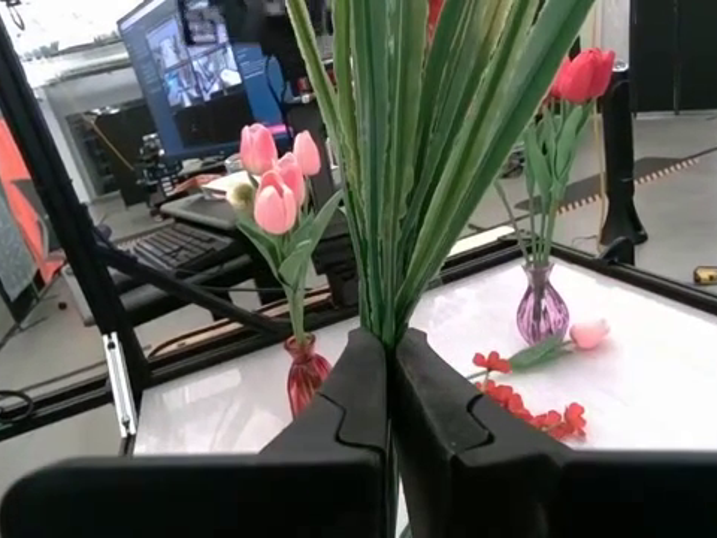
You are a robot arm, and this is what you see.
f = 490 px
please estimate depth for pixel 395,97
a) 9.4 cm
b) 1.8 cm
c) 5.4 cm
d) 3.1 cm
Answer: a
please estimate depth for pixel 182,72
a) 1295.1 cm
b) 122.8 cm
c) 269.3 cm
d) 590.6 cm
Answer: b
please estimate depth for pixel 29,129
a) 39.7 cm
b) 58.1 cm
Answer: b
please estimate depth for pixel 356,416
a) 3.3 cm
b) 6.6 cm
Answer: b
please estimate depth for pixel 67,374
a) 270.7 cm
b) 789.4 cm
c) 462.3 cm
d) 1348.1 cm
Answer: a
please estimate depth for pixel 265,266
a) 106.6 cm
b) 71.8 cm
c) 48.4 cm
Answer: a
